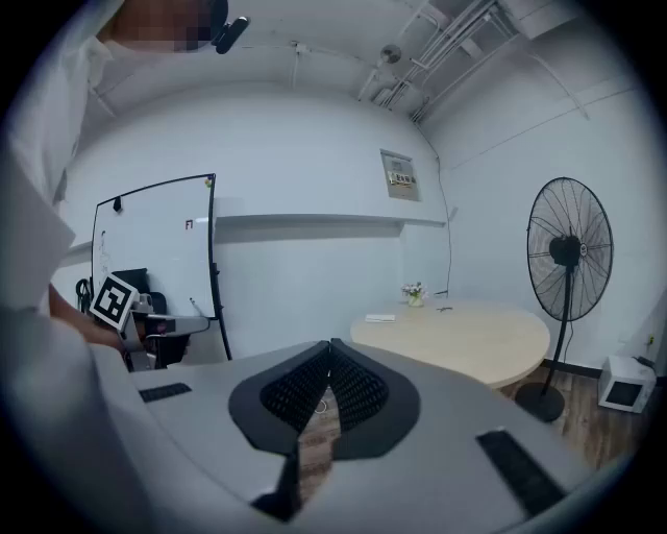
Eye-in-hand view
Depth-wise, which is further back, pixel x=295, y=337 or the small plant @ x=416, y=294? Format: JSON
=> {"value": "pixel x=295, y=337"}
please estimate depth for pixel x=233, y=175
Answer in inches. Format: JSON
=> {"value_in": 37.6}
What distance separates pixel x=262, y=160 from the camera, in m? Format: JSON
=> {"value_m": 1.024}
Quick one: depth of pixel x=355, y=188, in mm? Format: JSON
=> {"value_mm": 1254}
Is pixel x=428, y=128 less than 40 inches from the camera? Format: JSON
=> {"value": false}
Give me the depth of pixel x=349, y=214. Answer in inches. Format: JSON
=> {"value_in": 47.8}
